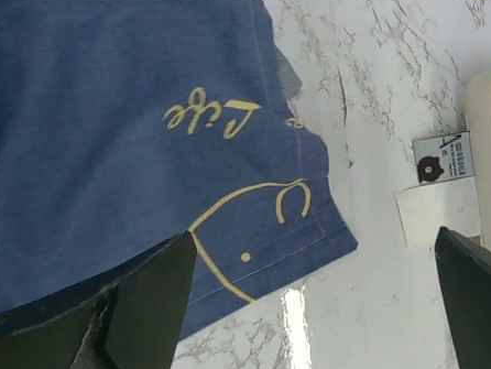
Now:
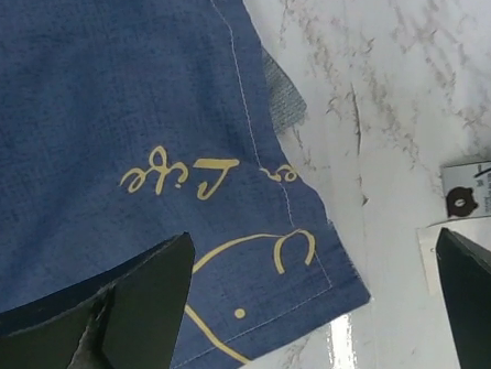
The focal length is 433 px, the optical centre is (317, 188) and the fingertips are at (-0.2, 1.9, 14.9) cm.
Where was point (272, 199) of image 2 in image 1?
[287, 137]
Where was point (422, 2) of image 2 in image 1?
[393, 7]
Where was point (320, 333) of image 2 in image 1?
[315, 276]
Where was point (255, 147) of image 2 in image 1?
[269, 101]
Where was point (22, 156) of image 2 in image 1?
[77, 97]
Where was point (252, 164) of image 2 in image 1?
[270, 110]
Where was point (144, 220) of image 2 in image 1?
[177, 156]
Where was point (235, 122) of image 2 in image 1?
[254, 79]
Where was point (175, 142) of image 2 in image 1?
[211, 86]
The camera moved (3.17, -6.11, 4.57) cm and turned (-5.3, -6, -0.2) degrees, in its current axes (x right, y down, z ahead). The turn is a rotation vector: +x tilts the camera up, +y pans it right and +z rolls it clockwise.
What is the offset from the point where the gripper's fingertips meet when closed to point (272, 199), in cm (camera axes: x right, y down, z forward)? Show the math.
In image 1: (287, 137)
Lens distortion: small
With the camera's turn undone = (287, 137) rotated by (5.3, 6, 0.2) degrees = (333, 96)
Shift in y = 96 − 199 = -103 px
Pixels from centre = 96 − 188 = -92 px
Depth = (focal length × move down − pixels from centre × move ahead) ÷ shift = (433 × (-6.11) − (-92) × 4.57) ÷ (-103) = (-2645.63 − (-420.44)) ÷ (-103) = -2225.19 ÷ (-103) = 21.6 cm
Right of the camera = (x − centre x) × depth ÷ focal length = (272 − 317) × 21.6 ÷ 433 = -2.2 cm
Down from the camera = (y − centre y) × depth ÷ focal length = (199 − 188) × 21.6 ÷ 433 = 0.5 cm
From the fingertips = (right, down, depth) − fingertips = (-2.2, 0.5, 21.6) − (-0.2, 1.9, 14.9) = (-2.0, -1.4, 6.7) cm
Would the fingertips close on that exact spot? no
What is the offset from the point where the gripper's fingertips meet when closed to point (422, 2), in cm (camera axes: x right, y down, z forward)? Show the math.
In image 1: (393, 7)
Lens distortion: small
With the camera's turn undone = (393, 7) rotated by (5.3, 6, 0.2) degrees = (446, -47)
Shift in y = -47 − 2 = -49 px
Pixels from centre = -47 − 188 = -235 px
Depth = (focal length × move down − pixels from centre × move ahead) ÷ shift = (433 × (-6.11) − (-235) × 4.57) ÷ (-49) = (-2645.63 − (-1073.95)) ÷ (-49) = -1571.68 ÷ (-49) = 32.1 cm
Right of the camera ≈ 7.8 cm
Down from the camera ≈ -14.0 cm
From the fingertips = (right, down, depth) − fingertips = (7.8, -14.0, 32.1) − (-0.2, 1.9, 14.9) = (8.0, -15.9, 17.2) cm
Would the fingertips close on that exact spot? no
